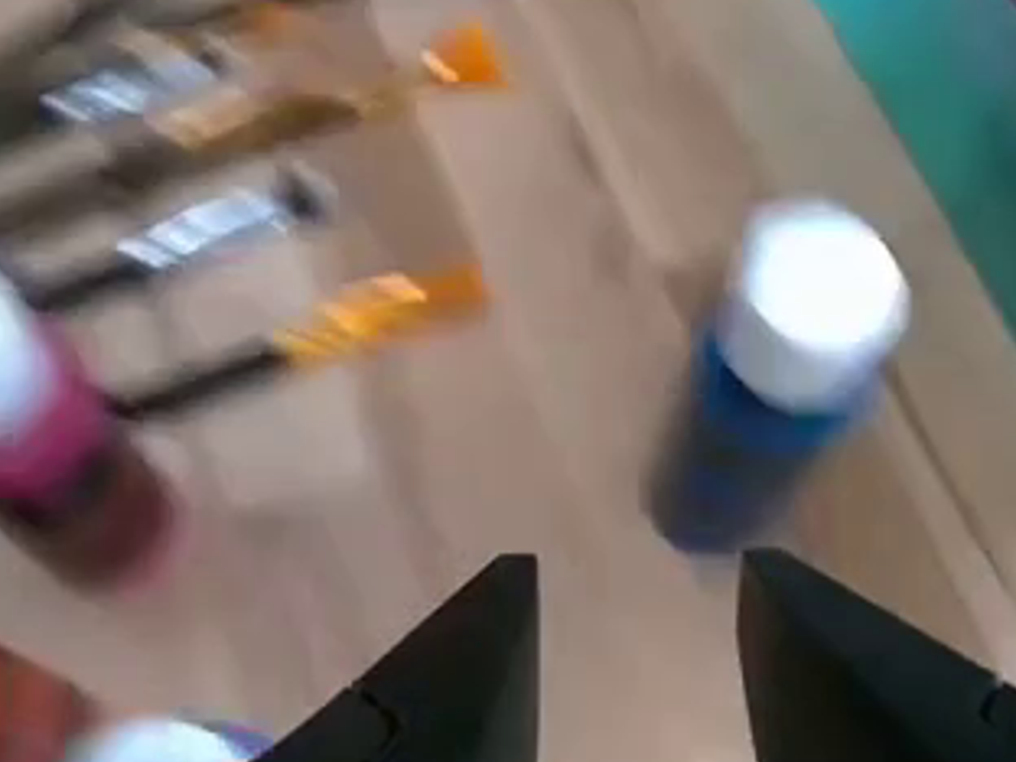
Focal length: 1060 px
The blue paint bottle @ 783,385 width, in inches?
~1.2 inches.
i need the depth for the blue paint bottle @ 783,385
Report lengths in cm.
~17.6 centimetres.
